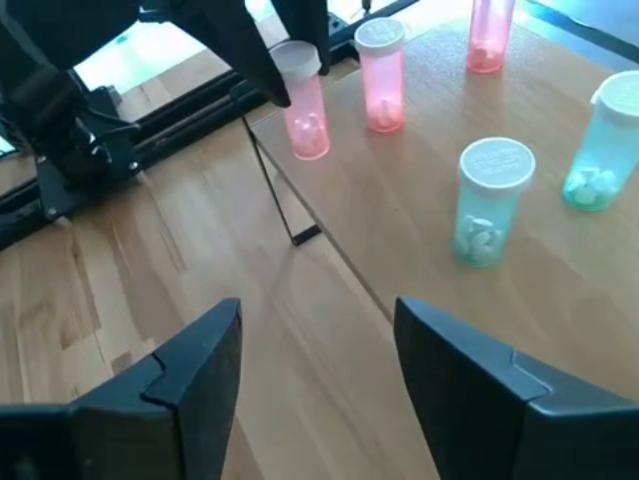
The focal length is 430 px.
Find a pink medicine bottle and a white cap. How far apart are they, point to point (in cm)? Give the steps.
Pink medicine bottle: pixel (481, 35), depth: about 26.6 cm
White cap: pixel (380, 34), depth: about 22.8 cm
Gap in the image plane: about 7.4 cm
Depth gap = 26.6 - 22.8 = 3.8 cm
Straight-line distance = sqrt(gap in the image plane^2 + depth gap^2) = sqrt(7.4^2 + 3.8^2) = 8.3 cm
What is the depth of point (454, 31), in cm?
30.8
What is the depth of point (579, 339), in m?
0.180
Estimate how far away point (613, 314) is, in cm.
18.3
